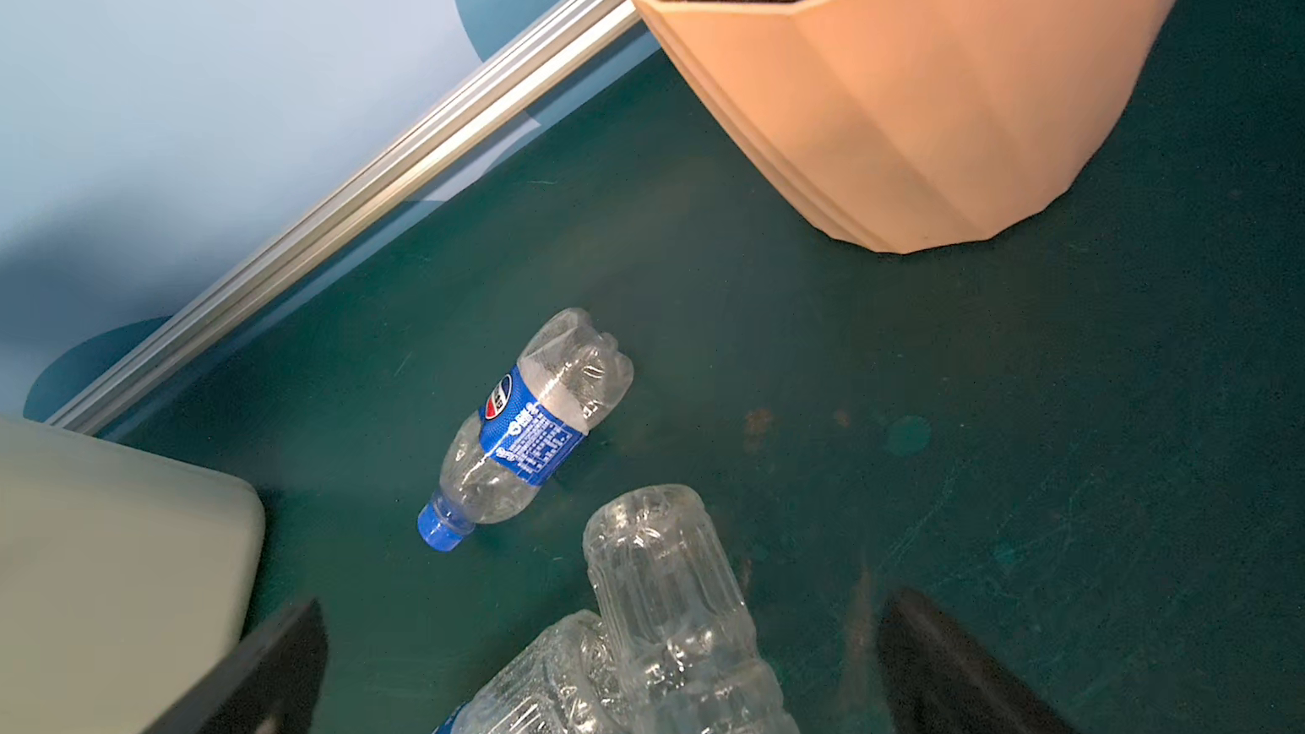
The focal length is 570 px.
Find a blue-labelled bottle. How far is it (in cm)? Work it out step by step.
Pixel: (566, 385)
Edge pixels: (425, 539), (607, 334)
Size in pixels = sqrt((607 - 425)**2 + (539 - 334)**2) = 274 px
Actual size ~ 15.9 cm
Distance = focal length * actual size / size in pixels = 570 * 15.9 / 274 = 33.1 cm
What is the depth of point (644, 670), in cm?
22.6
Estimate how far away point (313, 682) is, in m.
0.10
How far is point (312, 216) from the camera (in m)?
0.47
